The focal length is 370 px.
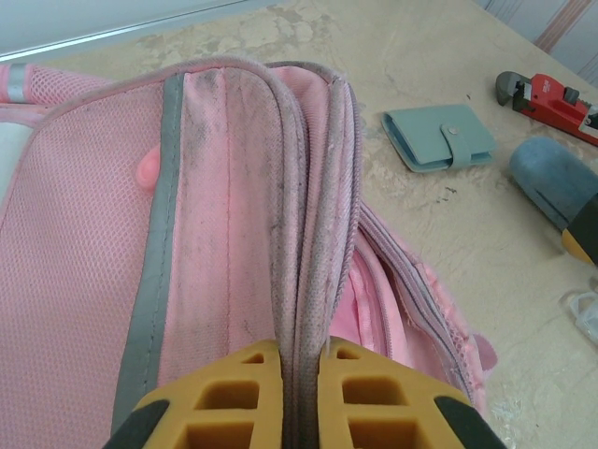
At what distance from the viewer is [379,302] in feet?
0.762

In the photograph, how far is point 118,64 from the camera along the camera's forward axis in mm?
361

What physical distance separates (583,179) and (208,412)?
1.352 feet

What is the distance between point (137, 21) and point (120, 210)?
15.01 inches

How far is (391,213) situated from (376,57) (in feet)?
0.770

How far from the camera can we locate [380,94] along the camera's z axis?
16.42 inches

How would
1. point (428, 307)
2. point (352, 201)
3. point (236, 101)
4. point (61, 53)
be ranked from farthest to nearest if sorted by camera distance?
point (61, 53) → point (428, 307) → point (236, 101) → point (352, 201)

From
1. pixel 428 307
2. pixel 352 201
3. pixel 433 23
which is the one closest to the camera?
pixel 352 201

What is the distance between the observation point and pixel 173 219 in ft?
0.444

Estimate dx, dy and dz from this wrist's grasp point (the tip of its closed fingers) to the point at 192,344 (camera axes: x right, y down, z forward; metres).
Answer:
(-0.035, 0.007, 0.027)

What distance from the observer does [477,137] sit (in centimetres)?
37.8

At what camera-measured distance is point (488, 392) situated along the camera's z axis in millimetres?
261

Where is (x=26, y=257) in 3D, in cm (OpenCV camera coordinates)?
(-11.5, 1.5, 15.4)

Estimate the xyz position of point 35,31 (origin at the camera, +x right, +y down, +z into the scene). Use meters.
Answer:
(-0.280, -0.205, 0.388)

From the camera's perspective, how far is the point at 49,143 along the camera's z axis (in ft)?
0.548

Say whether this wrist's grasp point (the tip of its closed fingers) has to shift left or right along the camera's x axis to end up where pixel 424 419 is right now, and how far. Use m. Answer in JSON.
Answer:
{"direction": "right", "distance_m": 0.020}

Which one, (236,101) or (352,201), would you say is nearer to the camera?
(352,201)

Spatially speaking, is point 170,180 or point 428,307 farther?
point 428,307

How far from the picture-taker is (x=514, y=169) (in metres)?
0.373

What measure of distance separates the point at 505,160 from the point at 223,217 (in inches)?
14.93

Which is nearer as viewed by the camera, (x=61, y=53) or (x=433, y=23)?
(x=61, y=53)

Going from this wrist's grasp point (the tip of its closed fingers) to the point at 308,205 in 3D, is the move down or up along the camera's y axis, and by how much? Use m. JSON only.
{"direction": "up", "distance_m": 0.038}

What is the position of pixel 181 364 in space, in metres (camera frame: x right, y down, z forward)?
(-0.038, 0.047, 0.120)

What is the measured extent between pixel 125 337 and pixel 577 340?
34.5cm

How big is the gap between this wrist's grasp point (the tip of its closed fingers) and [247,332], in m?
0.025

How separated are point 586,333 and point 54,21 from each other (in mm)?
604

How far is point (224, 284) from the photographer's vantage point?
123 mm
